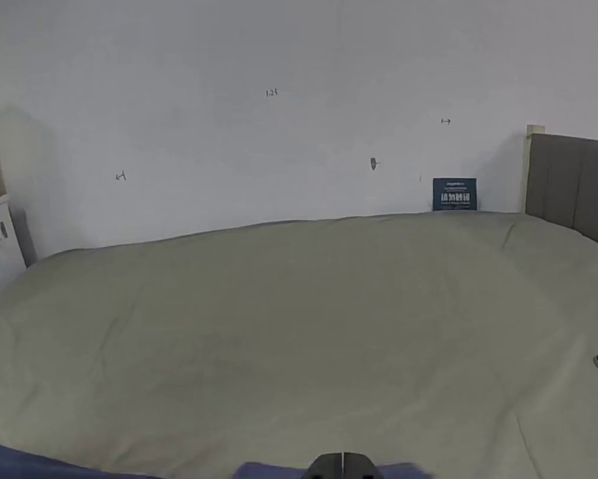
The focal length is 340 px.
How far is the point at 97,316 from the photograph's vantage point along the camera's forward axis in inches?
25.37

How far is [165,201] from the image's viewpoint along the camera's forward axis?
1283mm

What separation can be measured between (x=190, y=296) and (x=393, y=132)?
0.889 meters

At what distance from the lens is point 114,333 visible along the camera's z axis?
56.7 centimetres

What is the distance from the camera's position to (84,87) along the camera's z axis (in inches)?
45.62

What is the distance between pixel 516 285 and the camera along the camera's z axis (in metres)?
0.550

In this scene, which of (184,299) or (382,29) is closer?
(184,299)

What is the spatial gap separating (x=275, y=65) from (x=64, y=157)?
3.142 ft

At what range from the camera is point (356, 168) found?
1.204 meters

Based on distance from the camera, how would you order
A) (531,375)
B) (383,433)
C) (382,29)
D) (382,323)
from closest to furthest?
(383,433) → (531,375) → (382,323) → (382,29)

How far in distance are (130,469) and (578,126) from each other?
67.67 inches

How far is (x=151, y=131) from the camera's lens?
3.959ft

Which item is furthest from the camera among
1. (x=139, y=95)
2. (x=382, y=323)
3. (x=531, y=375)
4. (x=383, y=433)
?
(x=139, y=95)

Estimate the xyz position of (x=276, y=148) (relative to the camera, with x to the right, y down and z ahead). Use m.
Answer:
(-0.085, -0.329, 1.203)

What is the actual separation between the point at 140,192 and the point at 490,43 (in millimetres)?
1442

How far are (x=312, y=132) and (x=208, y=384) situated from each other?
0.970 meters

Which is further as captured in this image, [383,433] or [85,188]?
[85,188]

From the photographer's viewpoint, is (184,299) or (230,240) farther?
(230,240)

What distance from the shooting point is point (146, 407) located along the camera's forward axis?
37.3 centimetres

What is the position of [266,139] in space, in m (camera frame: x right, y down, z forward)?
(-0.121, -0.361, 1.195)

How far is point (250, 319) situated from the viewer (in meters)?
0.556

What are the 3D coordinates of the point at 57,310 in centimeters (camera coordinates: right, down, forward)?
(-61.9, 14.2, 71.3)

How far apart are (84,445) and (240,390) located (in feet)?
0.726
